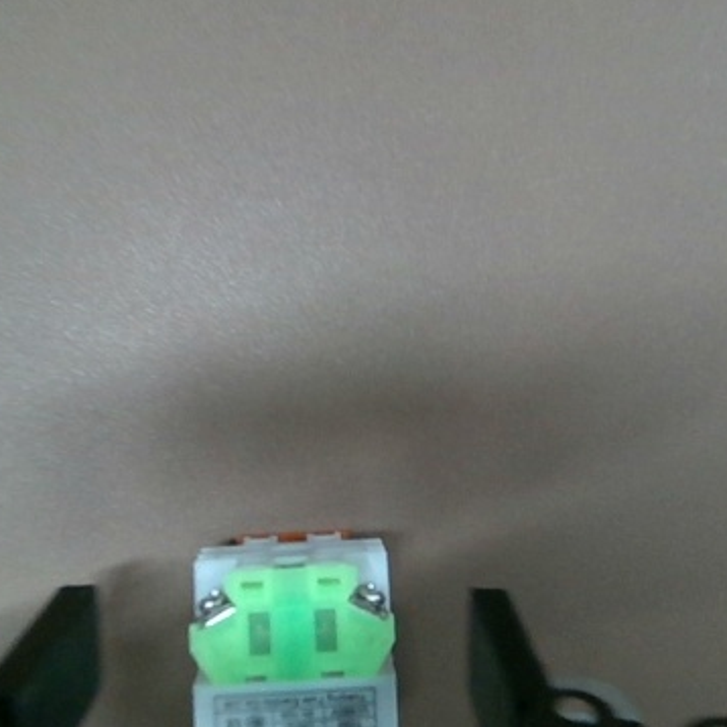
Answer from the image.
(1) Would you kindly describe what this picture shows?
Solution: A small white device with a bright green cover, two metal screws and a printed label sits on a plain greyish-brown surface between two dark gripper fingers.
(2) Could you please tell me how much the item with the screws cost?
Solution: Sorry, the photo can't tell me.
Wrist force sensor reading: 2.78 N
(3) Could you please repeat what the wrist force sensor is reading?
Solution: The wrist force sensor reads 2.78 N.
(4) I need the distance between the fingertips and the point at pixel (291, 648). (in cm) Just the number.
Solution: 2.1
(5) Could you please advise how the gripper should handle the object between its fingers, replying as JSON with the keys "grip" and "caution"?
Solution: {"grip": "Close the fingers gently and evenly on its two opposite sides", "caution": "Avoid pressing on the screws or squeezing hard enough to crack the casing"}
